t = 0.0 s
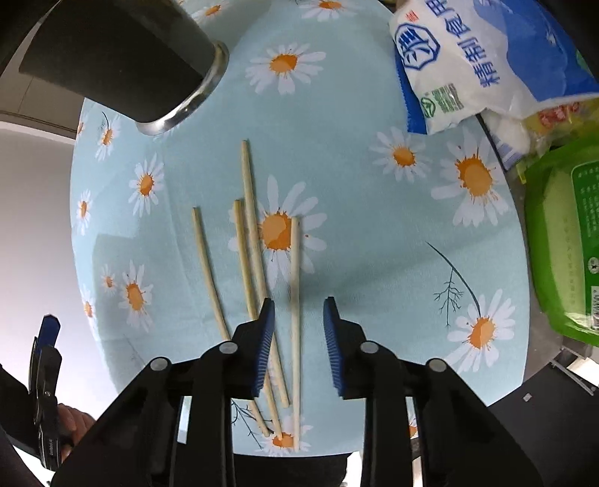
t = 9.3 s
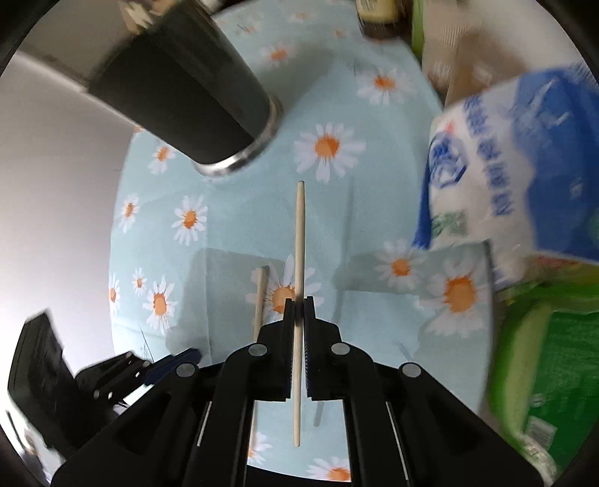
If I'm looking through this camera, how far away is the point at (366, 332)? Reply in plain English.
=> In camera coordinates, the point at (366, 332) has a depth of 0.15 metres.
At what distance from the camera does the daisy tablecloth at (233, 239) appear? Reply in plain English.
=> From the look of it, the daisy tablecloth at (233, 239) is 0.20 metres from the camera.
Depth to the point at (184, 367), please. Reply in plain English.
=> The point at (184, 367) is at a depth of 0.06 metres.
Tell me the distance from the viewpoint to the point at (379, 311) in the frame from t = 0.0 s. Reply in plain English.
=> Along the camera's viewing axis, the point at (379, 311) in the frame from t = 0.0 s is 0.13 metres out.
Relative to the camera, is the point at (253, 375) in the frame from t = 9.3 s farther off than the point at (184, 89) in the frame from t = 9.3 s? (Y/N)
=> N
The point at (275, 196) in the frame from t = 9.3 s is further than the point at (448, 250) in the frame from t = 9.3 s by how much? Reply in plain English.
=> Measured from the camera, the point at (275, 196) in the frame from t = 9.3 s sits behind the point at (448, 250) in the frame from t = 9.3 s by 0.05 metres.
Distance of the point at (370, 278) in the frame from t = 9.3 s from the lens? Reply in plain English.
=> Relative to the camera, the point at (370, 278) in the frame from t = 9.3 s sits at a depth of 0.16 metres.
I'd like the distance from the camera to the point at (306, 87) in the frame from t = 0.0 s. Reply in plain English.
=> The point at (306, 87) in the frame from t = 0.0 s has a depth from the camera of 0.13 metres.
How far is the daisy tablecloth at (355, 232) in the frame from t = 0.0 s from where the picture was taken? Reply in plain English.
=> In camera coordinates, the daisy tablecloth at (355, 232) in the frame from t = 0.0 s has a depth of 0.13 metres.
